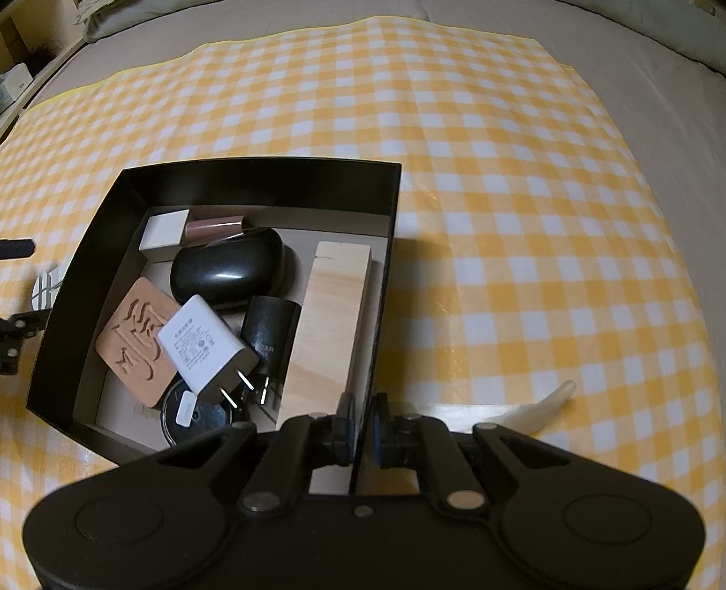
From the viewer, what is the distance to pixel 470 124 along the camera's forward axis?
0.894 ft

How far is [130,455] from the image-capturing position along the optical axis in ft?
0.431

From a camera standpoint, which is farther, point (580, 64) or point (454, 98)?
point (580, 64)

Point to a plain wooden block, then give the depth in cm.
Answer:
(330, 327), 18.5 cm

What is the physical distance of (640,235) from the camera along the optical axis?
0.738ft

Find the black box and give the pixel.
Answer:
(382, 280)

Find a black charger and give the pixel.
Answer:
(269, 336)

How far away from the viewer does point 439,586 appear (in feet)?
0.123

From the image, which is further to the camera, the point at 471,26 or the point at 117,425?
the point at 471,26

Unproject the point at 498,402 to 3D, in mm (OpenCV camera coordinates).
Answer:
(77, 60, 181)

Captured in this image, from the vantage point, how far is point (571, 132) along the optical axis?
0.277 m

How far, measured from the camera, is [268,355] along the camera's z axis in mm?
177

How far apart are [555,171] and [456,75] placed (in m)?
0.151

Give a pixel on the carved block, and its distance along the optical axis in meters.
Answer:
(136, 336), 0.186 meters

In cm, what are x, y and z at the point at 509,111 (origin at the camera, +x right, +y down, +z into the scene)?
(14.0, -18.0, 28.5)

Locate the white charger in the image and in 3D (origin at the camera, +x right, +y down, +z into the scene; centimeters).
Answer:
[206,347], at (-7.5, 2.5, 15.5)

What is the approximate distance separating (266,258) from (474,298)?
0.127 m

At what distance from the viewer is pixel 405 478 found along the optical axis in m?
0.160

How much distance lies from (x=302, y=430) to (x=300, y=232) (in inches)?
6.40

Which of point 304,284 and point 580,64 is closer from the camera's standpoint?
point 304,284

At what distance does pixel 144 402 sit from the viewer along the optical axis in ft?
0.553
